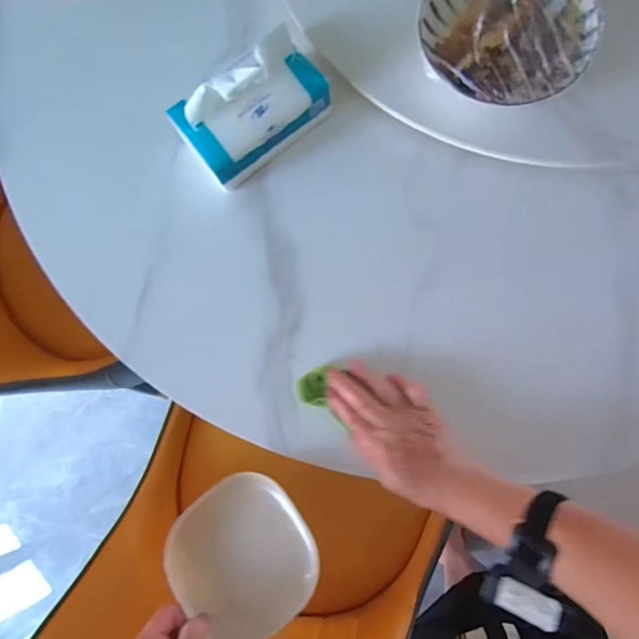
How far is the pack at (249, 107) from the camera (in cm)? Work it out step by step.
Endpoints: (195, 153), (311, 62)
Real size ≈ 15.9 cm
Apparent size = √((311 - 195)² + (153 - 62)²) = 147 px
Focal length ≈ 460 px
Distance from the camera = focal length × real size / apparent size = 460 × 15.9 / 147 = 49.8 cm
